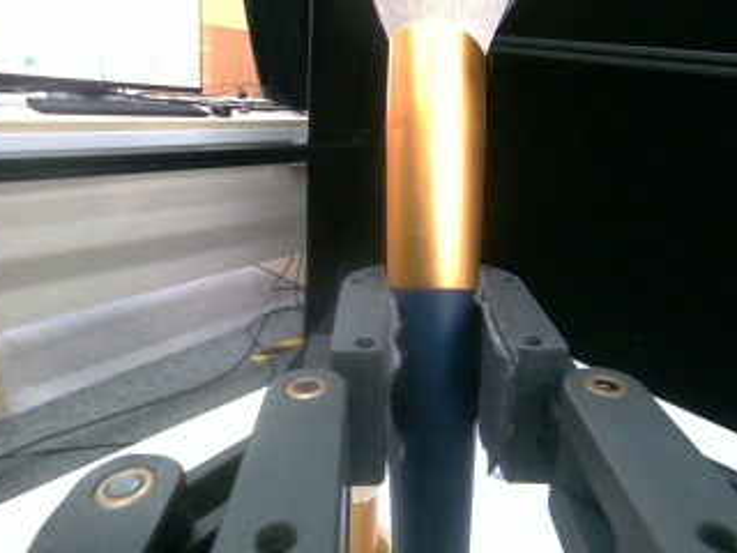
farther item, the spot at (81, 293) vs the spot at (503, 190): the spot at (81, 293)
which nearer the spot at (675, 379) vs the spot at (1, 365): the spot at (675, 379)
distance from camera to the spot at (31, 236): 1154 mm
lens-to-spot at (540, 503) distance: 344 mm
the spot at (201, 33) observed depth: 1626 mm
